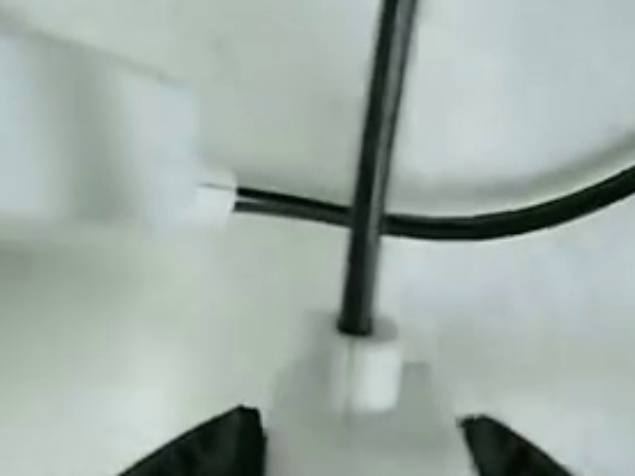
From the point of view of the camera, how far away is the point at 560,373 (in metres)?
0.222

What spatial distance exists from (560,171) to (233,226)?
0.075 meters

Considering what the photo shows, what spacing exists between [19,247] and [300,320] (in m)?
0.054

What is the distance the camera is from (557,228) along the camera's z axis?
0.732ft

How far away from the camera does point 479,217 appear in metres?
0.213

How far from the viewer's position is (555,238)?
223mm

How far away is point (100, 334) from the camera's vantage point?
0.594ft

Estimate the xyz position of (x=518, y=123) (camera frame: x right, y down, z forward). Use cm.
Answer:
(4.2, -2.4, 22.0)

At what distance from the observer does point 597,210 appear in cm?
22.8

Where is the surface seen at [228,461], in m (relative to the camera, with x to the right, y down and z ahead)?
(-0.010, 0.026, 0.119)

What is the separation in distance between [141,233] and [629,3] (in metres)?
0.122

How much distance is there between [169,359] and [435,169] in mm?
66

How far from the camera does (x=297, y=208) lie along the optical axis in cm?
19.5

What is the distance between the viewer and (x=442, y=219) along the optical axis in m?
0.210

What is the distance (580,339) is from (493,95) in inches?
2.19

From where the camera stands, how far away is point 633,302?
23.2 cm

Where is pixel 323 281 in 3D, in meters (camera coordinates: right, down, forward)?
(0.001, 0.008, 0.201)
